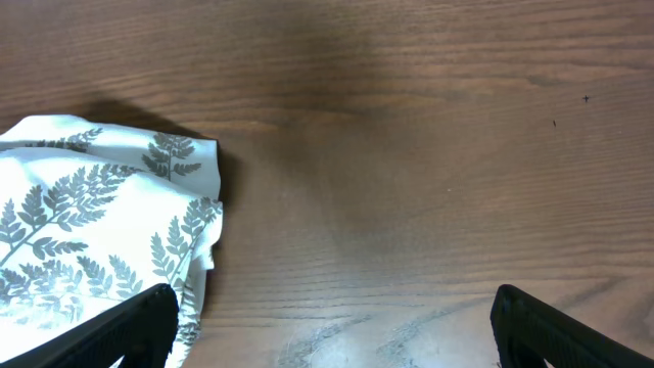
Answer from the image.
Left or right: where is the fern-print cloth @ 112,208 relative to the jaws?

Easy: left.

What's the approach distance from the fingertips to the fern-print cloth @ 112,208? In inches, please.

Close to 4.4 inches.

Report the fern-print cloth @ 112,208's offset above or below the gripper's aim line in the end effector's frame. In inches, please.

Move 1.3 inches down.

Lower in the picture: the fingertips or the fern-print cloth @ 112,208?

In the picture, the fingertips appear lower than the fern-print cloth @ 112,208.

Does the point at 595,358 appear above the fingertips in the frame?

No.

